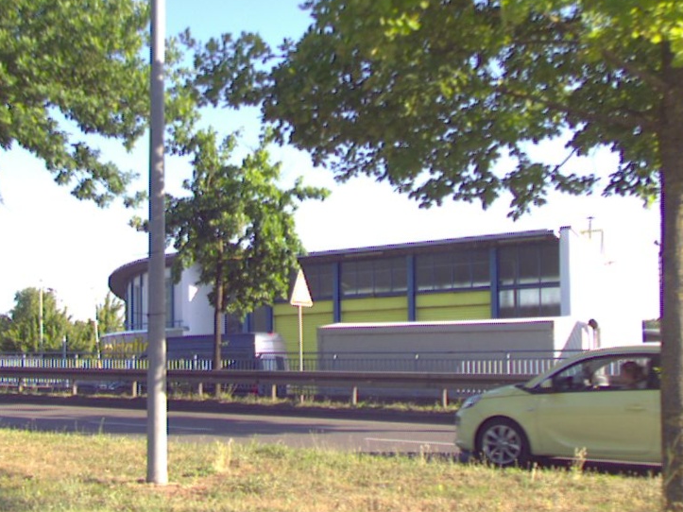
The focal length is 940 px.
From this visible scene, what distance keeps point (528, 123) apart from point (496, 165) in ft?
3.67

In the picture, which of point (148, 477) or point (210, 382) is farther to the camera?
point (210, 382)

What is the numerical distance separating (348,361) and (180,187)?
20.1 feet

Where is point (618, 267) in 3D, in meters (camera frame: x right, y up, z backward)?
(10.63, -0.53, -38.93)

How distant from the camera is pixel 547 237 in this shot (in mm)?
32736

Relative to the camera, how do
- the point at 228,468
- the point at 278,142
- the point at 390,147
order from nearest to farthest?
1. the point at 278,142
2. the point at 390,147
3. the point at 228,468

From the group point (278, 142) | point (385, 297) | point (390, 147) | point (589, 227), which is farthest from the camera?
point (589, 227)

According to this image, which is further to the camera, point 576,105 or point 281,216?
point 281,216

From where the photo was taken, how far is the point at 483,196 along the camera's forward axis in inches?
292

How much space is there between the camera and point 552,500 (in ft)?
26.7

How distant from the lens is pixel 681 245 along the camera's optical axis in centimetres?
701

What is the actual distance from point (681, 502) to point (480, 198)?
9.41 feet

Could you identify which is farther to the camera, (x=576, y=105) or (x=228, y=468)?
(x=228, y=468)

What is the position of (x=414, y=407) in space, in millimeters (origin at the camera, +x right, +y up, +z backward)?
(1630, -3411, -22043)

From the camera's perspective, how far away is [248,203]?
21692mm

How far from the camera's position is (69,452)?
37.7ft

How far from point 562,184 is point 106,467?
5840 mm

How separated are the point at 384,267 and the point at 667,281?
1138 inches

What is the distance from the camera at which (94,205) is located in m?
11.8

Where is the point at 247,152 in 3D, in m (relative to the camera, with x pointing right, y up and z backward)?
(-2.19, 2.28, -21.71)

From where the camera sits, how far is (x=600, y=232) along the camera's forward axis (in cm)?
3740

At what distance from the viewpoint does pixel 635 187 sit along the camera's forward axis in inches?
340

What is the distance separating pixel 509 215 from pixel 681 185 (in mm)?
1205
